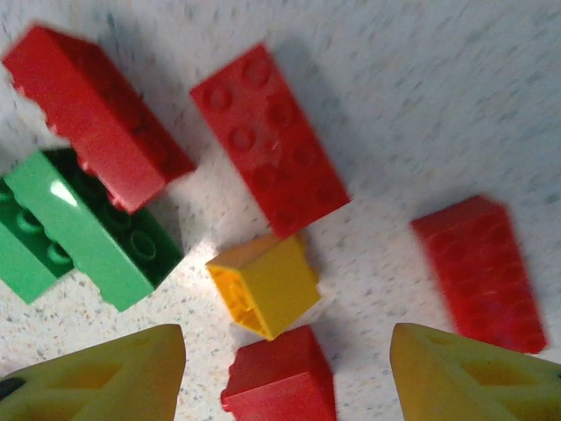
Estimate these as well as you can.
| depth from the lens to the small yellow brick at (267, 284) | 0.129 m |
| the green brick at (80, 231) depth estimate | 0.122 m |
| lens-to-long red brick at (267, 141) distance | 0.121 m |
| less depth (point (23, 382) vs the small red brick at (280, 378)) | Point (23, 382) |
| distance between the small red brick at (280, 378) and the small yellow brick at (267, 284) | 0.039 m |
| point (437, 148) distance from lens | 0.136 m |
